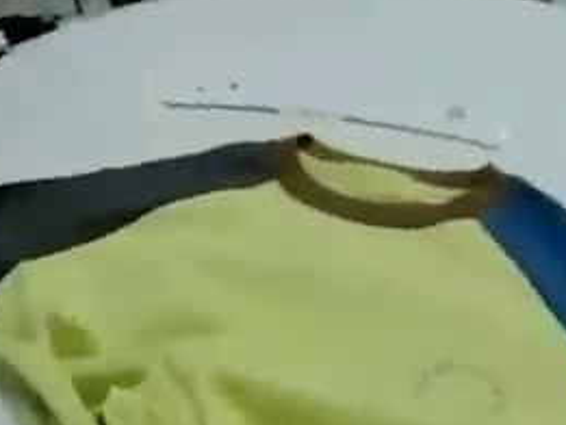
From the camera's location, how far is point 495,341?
0.533ft

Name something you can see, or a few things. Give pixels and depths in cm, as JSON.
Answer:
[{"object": "grey sleeve", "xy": [24, 228], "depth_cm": 27.3}, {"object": "brown collar", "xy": [382, 185], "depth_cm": 25.3}, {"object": "shirt", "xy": [393, 369], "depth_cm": 15.9}]

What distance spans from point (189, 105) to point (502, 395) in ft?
1.134

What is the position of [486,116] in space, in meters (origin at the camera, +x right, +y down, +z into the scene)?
(0.155, -0.077, 0.321)

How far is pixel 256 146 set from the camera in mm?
305

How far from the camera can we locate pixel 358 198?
246 millimetres

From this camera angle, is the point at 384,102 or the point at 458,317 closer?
the point at 458,317

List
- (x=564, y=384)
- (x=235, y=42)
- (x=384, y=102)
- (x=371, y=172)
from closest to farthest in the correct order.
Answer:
(x=564, y=384) < (x=371, y=172) < (x=384, y=102) < (x=235, y=42)

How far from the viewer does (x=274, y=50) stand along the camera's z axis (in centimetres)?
49.8

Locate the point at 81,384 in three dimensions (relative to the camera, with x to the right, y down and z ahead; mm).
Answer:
(-76, 65, 155)

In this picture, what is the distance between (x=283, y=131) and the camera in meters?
0.332

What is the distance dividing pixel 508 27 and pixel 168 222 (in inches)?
20.79

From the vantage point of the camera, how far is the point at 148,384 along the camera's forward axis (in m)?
0.152

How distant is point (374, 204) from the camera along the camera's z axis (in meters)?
0.240

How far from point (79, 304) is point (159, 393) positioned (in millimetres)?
76

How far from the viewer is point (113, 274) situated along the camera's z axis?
22.2cm

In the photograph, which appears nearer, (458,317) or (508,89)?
(458,317)

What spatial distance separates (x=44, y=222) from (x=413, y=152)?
244 mm
